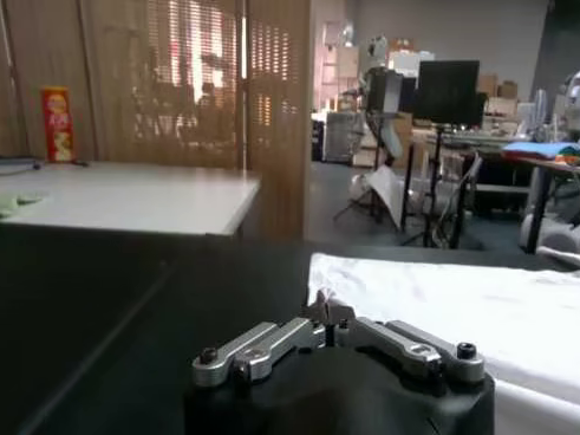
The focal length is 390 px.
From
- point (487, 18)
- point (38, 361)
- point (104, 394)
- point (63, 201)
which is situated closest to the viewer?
point (104, 394)

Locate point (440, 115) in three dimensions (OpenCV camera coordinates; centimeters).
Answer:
(84.6, -57.4, 214.0)

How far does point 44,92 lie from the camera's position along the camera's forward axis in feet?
3.63

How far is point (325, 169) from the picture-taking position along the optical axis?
587.6 cm

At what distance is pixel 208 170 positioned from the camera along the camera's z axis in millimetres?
1153

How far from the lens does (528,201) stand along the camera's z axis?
12.036 feet

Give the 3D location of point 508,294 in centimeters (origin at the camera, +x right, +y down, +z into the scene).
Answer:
(25.6, 9.0, 43.8)

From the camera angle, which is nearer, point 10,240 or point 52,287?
point 52,287

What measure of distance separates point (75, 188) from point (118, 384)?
693 millimetres

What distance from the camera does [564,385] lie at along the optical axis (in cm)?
29.4

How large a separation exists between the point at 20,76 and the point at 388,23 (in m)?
6.44

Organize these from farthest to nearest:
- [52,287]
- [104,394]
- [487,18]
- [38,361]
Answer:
[487,18] > [52,287] > [38,361] > [104,394]

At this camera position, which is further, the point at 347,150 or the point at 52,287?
the point at 347,150

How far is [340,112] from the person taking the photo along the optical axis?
6.27 metres

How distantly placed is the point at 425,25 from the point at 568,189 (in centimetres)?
446.6

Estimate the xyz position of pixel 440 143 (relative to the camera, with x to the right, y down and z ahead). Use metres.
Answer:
(0.909, -0.446, 2.302)

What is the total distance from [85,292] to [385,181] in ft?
10.28

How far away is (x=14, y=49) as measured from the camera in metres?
1.23

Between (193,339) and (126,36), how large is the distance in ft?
3.84

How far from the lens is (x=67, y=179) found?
0.95 m

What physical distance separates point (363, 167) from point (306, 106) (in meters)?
5.24

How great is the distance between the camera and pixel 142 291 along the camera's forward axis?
0.43 meters
